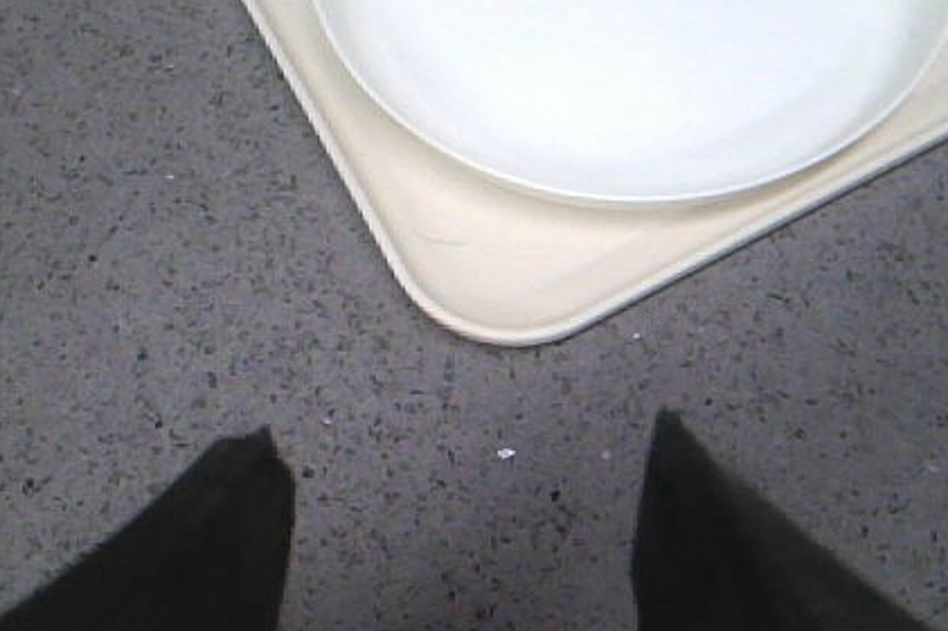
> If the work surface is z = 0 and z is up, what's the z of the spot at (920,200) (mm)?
0
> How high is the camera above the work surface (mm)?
261
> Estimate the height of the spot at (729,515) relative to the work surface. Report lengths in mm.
160
